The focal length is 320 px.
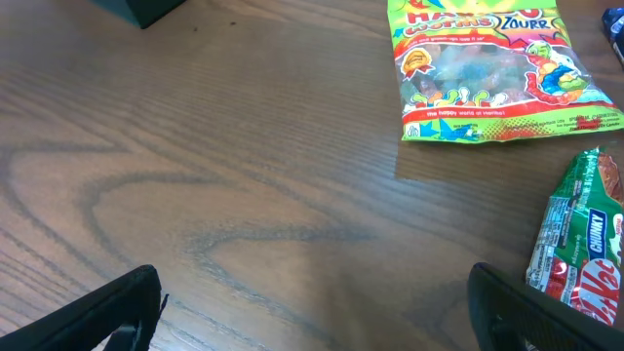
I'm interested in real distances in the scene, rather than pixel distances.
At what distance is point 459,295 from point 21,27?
1.586ft

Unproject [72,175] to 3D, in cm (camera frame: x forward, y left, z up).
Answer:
(23.6, 17.8, -0.1)

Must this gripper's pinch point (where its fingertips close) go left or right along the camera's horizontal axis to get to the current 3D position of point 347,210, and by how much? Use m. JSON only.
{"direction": "right", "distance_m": 0.025}

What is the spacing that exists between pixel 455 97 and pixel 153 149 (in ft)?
0.733

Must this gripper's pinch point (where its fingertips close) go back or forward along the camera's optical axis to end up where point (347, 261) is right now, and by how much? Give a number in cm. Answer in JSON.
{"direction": "forward", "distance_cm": 9.3}

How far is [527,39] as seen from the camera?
0.240m

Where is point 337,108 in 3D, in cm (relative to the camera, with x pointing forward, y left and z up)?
(24.7, -2.2, 5.1)

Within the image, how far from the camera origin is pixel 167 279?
191 mm

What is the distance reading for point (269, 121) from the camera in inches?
9.69

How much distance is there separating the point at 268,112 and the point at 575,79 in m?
0.215

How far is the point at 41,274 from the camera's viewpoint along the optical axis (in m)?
0.199

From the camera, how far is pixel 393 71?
0.262m

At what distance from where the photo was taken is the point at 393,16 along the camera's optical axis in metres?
0.287

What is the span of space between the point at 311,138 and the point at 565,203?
15.8 centimetres

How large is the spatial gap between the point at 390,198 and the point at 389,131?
54 mm

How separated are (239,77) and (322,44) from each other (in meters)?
0.081

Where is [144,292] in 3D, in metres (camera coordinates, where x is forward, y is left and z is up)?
(0.090, 0.047, -0.034)

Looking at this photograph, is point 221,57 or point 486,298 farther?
point 221,57

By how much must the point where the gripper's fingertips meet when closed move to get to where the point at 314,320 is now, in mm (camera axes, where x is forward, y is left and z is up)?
(79, -3, -46)

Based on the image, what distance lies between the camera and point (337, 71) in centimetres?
26.7

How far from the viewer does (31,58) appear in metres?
0.311

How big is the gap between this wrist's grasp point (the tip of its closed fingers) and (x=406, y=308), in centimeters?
10.2

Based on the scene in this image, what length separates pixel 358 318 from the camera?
0.172 meters

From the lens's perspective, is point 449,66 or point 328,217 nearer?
point 328,217

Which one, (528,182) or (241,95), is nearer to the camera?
(528,182)

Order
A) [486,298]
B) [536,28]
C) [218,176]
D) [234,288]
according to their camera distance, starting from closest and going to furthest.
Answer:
1. [486,298]
2. [234,288]
3. [218,176]
4. [536,28]

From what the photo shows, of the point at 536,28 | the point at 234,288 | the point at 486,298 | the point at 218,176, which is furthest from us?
the point at 536,28
